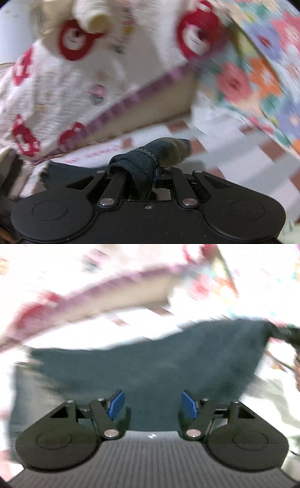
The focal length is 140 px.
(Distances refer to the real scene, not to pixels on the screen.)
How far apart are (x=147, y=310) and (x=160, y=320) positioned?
0.09 m

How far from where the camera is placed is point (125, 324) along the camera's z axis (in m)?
0.41

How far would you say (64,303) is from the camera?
337 millimetres

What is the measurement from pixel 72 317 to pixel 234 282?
0.74m

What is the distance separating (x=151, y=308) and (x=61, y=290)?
34.5cm

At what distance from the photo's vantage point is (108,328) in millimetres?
388

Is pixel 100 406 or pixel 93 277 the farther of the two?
pixel 93 277

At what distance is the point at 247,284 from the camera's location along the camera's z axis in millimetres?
491

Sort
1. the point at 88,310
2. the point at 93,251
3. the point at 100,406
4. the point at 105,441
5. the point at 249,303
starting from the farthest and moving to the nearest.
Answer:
1. the point at 249,303
2. the point at 88,310
3. the point at 93,251
4. the point at 100,406
5. the point at 105,441

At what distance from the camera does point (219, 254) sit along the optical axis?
0.51 m

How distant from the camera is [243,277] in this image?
49.0cm

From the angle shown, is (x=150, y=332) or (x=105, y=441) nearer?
(x=105, y=441)

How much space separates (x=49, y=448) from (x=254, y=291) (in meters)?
0.80

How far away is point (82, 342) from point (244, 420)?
0.36 m

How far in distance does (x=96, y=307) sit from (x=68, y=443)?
0.46 meters

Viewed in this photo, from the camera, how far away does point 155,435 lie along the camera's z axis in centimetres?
6.1

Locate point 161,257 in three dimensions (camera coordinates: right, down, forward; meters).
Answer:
(0.037, -0.382, 0.417)

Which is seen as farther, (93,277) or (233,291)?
(233,291)

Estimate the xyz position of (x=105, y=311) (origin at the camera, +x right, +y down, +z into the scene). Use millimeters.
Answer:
(-165, -174, 457)

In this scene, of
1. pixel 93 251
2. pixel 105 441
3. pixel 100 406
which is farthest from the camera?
pixel 93 251

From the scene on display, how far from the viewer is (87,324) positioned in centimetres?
38.6

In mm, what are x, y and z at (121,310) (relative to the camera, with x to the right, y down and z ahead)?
(-107, -182, 481)

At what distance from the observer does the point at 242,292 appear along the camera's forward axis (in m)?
0.53
